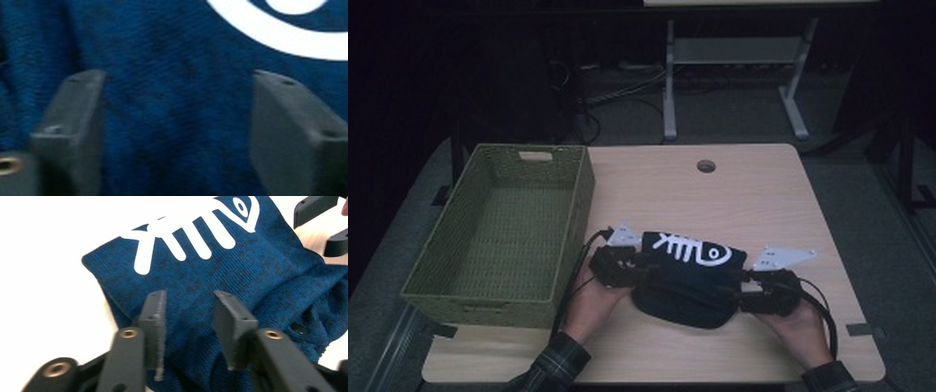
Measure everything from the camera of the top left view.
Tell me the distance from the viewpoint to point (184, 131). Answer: About 5.0 inches
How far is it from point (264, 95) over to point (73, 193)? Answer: About 1.9 inches
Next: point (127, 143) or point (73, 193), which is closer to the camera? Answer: Point (73, 193)
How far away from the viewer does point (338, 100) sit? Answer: About 4.7 inches
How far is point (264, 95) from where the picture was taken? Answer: About 3.6 inches
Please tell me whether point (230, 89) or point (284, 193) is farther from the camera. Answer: Point (230, 89)
